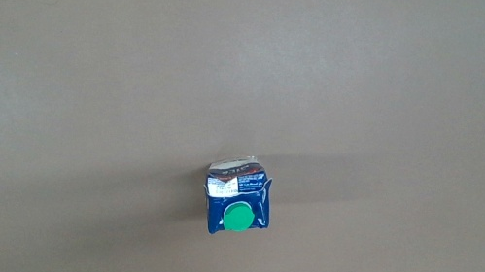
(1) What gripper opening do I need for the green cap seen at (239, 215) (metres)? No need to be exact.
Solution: Approx. 0.03 m.
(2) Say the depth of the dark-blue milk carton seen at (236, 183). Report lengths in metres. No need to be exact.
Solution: Approx. 0.41 m.
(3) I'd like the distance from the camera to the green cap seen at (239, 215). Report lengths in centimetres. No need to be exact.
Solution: Approx. 41 cm.
